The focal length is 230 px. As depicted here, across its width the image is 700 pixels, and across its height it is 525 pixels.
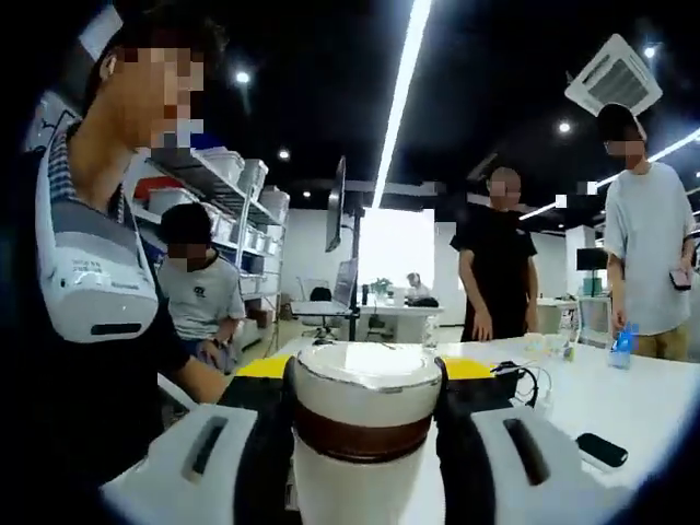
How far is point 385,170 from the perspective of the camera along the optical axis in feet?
10.165

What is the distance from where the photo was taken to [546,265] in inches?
168.48

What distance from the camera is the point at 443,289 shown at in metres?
4.504

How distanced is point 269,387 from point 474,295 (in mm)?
1116

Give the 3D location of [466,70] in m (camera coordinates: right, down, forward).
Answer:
(1.007, -1.780, 1.530)

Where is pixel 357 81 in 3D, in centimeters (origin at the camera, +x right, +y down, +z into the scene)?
(-5.8, -181.4, 192.9)

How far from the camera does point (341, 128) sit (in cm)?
274.3

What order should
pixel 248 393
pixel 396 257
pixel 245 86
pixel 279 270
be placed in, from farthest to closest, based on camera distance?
pixel 396 257 > pixel 279 270 > pixel 245 86 > pixel 248 393

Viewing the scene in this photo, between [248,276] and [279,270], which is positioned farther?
[279,270]

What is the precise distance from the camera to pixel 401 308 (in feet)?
7.509

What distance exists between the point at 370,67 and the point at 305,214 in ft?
11.973

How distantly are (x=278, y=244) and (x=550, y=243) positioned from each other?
6.113 meters

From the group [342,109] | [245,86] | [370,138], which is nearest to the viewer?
[245,86]

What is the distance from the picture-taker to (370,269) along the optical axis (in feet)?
14.882

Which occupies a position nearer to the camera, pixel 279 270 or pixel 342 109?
pixel 342 109

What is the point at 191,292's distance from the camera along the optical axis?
2.636ft

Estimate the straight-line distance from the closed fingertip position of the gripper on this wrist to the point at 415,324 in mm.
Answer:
3011

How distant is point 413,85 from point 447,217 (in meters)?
3.270

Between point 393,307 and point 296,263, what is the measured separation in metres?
3.001

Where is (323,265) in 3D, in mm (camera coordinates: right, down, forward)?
(-814, 234, 4717)

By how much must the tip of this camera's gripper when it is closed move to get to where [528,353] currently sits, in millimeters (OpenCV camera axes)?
(585, 304, 482)

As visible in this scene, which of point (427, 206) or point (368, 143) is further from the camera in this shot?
point (427, 206)

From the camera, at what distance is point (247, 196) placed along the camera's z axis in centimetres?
223.0

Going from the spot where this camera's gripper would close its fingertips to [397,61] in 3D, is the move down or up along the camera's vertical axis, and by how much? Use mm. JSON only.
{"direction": "up", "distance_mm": 1884}

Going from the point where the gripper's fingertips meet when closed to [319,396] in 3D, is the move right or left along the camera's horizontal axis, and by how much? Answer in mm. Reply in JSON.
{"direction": "left", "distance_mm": 27}

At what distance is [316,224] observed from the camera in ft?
16.168

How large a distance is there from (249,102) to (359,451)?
3.138 metres
